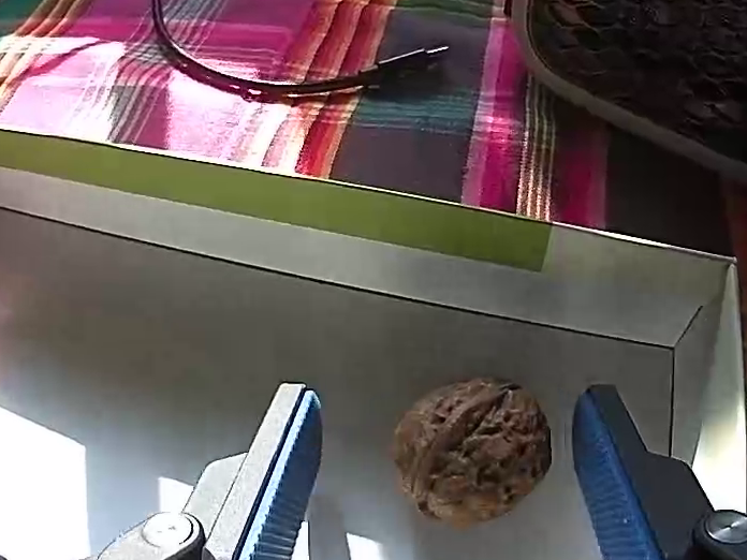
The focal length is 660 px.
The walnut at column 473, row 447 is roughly 28 millimeters across.
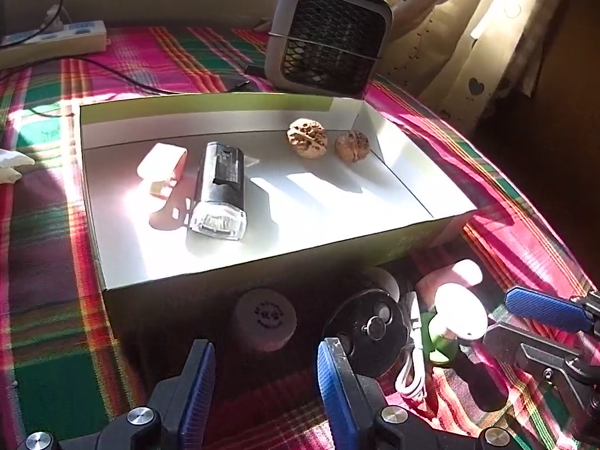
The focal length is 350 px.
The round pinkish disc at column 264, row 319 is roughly 27 millimeters across.
